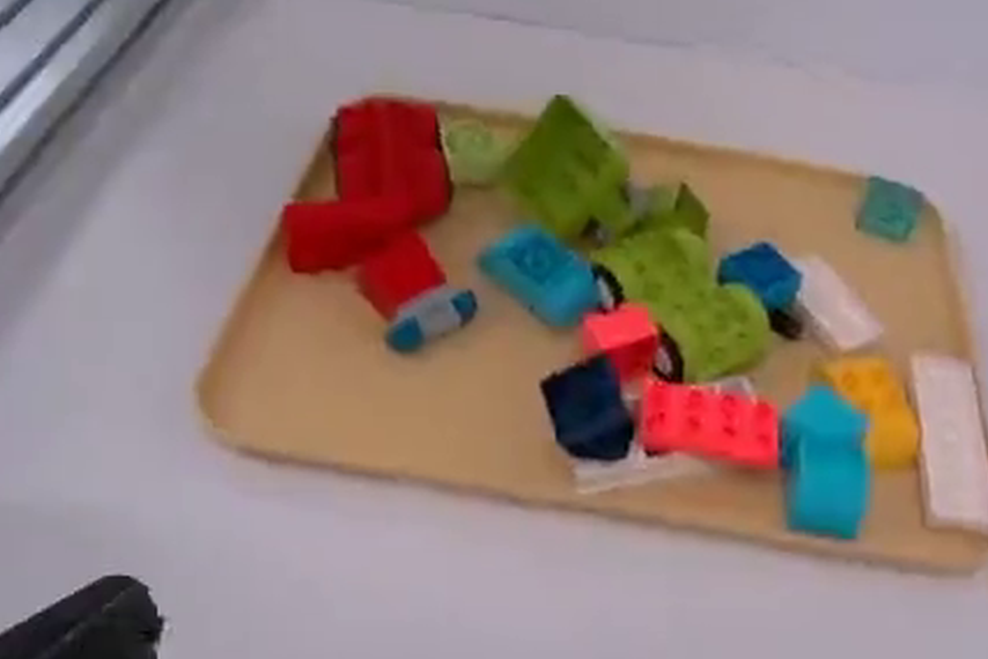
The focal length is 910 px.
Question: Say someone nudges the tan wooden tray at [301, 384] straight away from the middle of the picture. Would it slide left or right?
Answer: left

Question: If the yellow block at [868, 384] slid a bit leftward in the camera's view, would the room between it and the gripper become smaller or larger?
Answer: smaller

